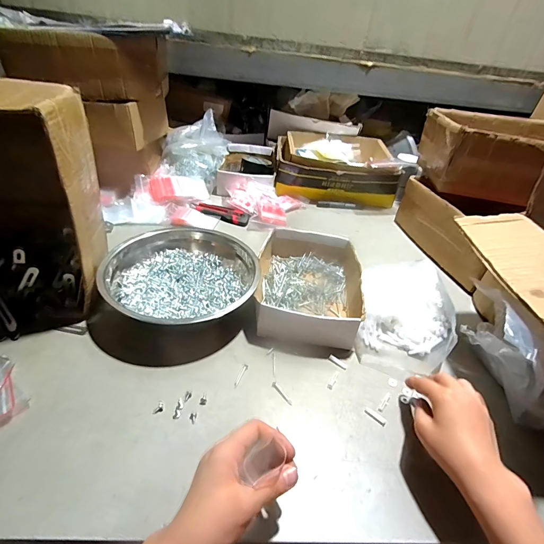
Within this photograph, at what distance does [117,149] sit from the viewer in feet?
2.45

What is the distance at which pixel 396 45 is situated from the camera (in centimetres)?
87.9

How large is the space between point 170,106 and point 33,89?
674 mm

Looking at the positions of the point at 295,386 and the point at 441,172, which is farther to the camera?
the point at 441,172

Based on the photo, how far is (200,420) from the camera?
0.42 m

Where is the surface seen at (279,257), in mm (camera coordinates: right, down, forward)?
(16, -29, 690)

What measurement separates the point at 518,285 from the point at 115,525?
52.1 centimetres

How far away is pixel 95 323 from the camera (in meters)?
0.52

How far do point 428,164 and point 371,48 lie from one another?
34.8 centimetres

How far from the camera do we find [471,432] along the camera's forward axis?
1.129 ft

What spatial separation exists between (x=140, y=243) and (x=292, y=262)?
0.29 m

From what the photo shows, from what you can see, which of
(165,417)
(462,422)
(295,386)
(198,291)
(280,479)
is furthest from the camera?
(198,291)

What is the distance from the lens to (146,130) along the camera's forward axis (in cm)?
78.3

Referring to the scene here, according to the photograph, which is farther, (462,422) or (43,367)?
(43,367)

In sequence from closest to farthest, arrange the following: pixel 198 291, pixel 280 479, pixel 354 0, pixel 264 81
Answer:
pixel 280 479 < pixel 198 291 < pixel 354 0 < pixel 264 81

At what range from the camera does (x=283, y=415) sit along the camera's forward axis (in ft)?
1.42

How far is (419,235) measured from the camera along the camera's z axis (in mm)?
790

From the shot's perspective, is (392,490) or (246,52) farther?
(246,52)

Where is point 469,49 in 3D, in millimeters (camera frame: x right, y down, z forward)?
(514, -578, 877)

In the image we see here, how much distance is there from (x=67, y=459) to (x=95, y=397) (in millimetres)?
72

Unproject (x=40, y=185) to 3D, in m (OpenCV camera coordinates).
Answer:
(-0.402, -0.150, 0.586)

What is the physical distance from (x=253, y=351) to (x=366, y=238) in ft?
1.47

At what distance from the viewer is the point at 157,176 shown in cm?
83.2
